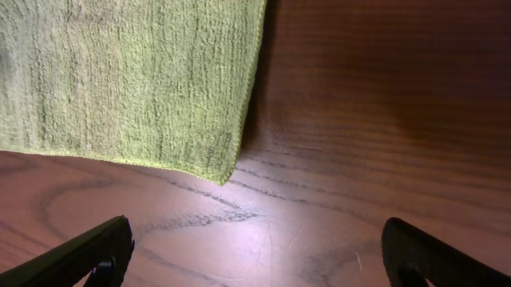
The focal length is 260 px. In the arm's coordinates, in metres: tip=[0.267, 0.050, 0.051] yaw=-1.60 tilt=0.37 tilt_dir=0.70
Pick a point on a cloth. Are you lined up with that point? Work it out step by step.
Cloth: at (128, 80)
Going straight down, the gripper lands at: (280, 184)
Offset right in the picture ≈ -0.105 m
Offset up in the picture ≈ 0.063 m
Picture right, in the arm's axes = (cos(yaw), sin(yaw)) = (cos(-1.60), sin(-1.60)) = (-0.029, -1.000)
Picture up, in the arm's axes = (-sin(yaw), cos(yaw)) = (1.000, -0.029)
Move = offset right * picture right + offset up * picture up = -0.105 * (-0.029, -1.000) + 0.063 * (1.000, -0.029) = (0.066, 0.103) m
Goal = tip + move = (0.267, 0.050) + (0.066, 0.103) = (0.333, 0.153) m
Distance to move = sqrt(0.066^2 + 0.103^2) = 0.122 m
Lined up (within 0.02 m)? 0.122 >= 0.02, so no
